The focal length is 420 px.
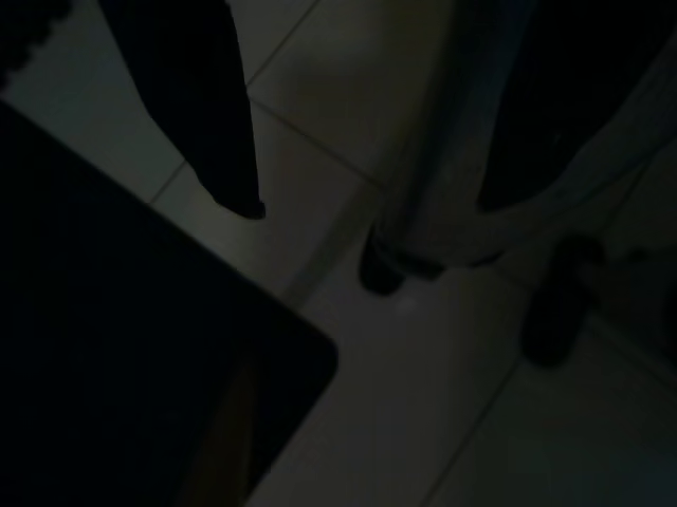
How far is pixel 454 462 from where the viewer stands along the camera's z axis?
21.49 inches

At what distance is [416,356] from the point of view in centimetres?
57.2

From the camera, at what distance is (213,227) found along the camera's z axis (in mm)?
631

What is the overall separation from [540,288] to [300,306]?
334 millimetres

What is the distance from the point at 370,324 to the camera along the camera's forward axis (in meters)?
0.58

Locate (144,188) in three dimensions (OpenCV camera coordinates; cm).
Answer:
(-30.1, -11.2, 64.7)

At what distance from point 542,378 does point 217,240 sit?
1.623 ft

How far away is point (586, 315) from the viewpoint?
0.55 meters

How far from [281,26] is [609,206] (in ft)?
1.87

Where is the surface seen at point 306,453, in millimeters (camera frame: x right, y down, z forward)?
(-42, 257, 555)

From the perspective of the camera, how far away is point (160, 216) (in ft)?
2.04

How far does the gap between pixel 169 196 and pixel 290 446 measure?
405 millimetres

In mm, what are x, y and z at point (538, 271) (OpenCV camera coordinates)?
(279, 16, 580)

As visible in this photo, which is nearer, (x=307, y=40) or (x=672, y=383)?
(x=672, y=383)

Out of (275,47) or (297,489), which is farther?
(275,47)

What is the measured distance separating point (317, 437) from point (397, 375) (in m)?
0.14

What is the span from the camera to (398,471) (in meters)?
0.55

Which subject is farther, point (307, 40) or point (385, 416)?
point (307, 40)

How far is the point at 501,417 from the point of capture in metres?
0.55

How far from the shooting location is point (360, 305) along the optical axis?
0.59m

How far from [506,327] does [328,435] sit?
0.28 metres
